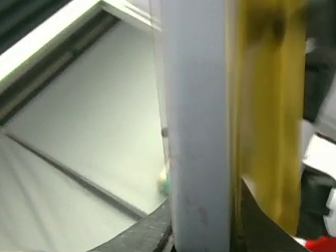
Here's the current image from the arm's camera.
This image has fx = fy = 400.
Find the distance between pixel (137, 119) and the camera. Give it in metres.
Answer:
~2.703 m
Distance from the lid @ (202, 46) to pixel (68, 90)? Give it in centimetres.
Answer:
~280.1 cm
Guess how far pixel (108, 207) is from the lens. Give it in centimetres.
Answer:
~248.4 cm
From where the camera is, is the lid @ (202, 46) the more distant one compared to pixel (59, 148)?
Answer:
no
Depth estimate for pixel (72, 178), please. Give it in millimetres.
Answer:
~2559 mm
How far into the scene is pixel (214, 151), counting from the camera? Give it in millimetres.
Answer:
~76 mm
